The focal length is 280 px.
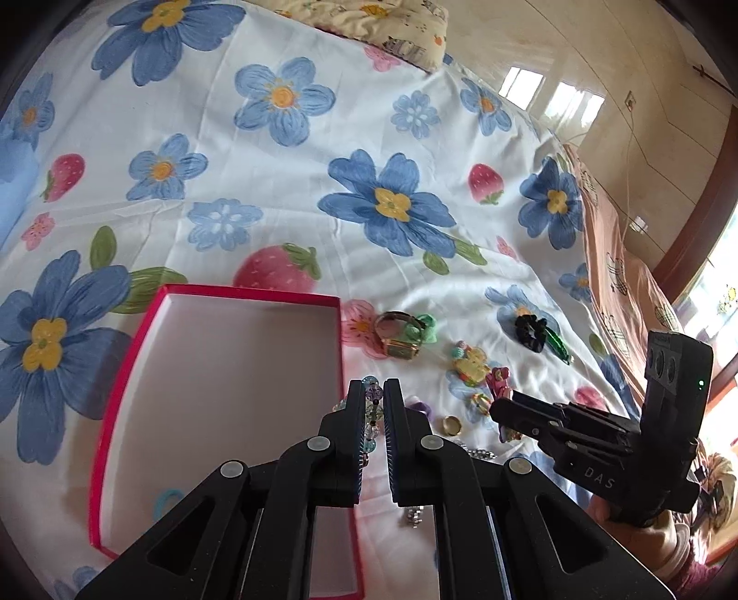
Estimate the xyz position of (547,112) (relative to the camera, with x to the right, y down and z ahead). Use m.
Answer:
(1.398, -1.643, 1.522)

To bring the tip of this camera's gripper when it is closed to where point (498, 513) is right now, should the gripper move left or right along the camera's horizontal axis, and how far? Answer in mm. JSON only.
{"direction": "right", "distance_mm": 35}

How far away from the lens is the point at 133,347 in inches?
7.82

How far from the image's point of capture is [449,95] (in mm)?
465

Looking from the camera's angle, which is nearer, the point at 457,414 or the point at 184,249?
the point at 457,414

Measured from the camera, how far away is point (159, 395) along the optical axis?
7.91 inches

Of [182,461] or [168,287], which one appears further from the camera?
[168,287]

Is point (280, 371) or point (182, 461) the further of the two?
point (280, 371)

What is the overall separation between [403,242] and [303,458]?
445 millimetres

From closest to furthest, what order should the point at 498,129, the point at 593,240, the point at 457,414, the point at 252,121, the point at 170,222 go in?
1. the point at 457,414
2. the point at 170,222
3. the point at 252,121
4. the point at 498,129
5. the point at 593,240

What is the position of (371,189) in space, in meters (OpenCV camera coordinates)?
(-0.005, -0.243, 0.505)

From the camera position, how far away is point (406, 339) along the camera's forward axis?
332mm

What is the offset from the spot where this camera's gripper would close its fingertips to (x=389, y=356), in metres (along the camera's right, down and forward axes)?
(0.018, 0.010, 0.184)

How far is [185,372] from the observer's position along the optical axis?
0.744 feet

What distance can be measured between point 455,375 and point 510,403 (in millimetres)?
145

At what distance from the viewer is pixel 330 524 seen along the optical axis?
0.17 metres

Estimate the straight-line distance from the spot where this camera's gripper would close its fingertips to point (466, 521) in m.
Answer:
0.09

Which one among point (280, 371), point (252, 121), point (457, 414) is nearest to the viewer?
point (280, 371)

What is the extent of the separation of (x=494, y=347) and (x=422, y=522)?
0.26m

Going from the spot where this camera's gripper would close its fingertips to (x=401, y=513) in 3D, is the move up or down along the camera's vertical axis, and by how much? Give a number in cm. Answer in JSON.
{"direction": "down", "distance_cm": 12.7}

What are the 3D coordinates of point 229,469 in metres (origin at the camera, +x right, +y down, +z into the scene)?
(-0.040, 0.043, 0.064)

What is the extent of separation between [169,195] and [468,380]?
1.659 feet

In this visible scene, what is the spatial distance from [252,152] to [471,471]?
20.05 inches

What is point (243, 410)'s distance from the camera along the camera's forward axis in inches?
8.76

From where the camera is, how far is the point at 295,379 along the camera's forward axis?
25.8cm

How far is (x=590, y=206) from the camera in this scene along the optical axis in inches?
25.77

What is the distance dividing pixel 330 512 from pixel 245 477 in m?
0.16
